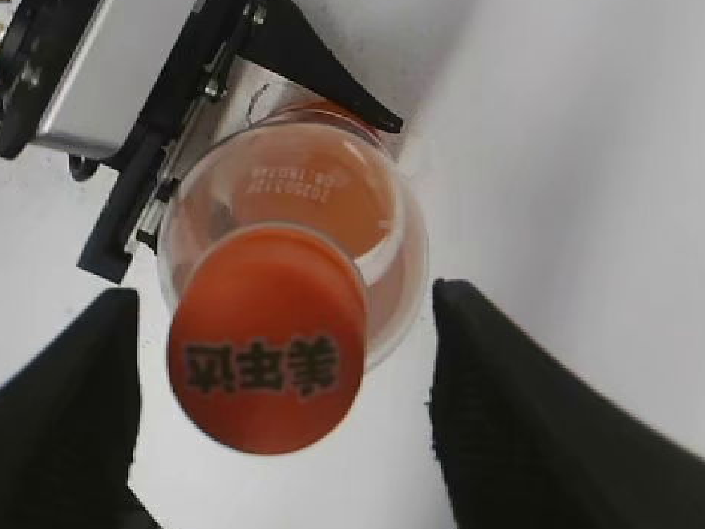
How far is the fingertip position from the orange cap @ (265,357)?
around 0.8 inches
